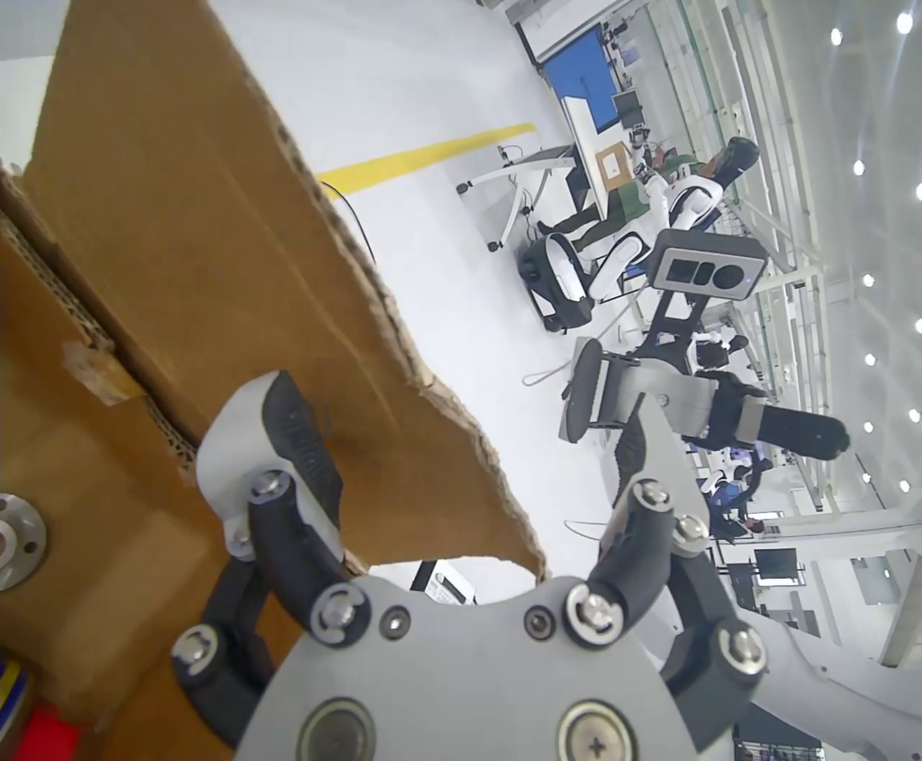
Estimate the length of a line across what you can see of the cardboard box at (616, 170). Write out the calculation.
Real span ≈ 23.0 cm
Edges: (609, 147), (622, 185)
Span in pixels = √((622 - 609)² + (185 - 147)²) = 40 px
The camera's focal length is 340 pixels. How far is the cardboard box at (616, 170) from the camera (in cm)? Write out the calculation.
Distance = focal length · real span / span in pixels = 340 · 23.0 / 40 = 195.5 cm
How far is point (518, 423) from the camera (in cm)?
207.9
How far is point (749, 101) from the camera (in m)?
4.744
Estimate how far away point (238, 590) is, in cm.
7.5
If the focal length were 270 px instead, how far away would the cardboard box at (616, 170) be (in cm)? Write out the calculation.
Distance = focal length · real span / span in pixels = 270 · 23.0 / 40 = 155.2 cm
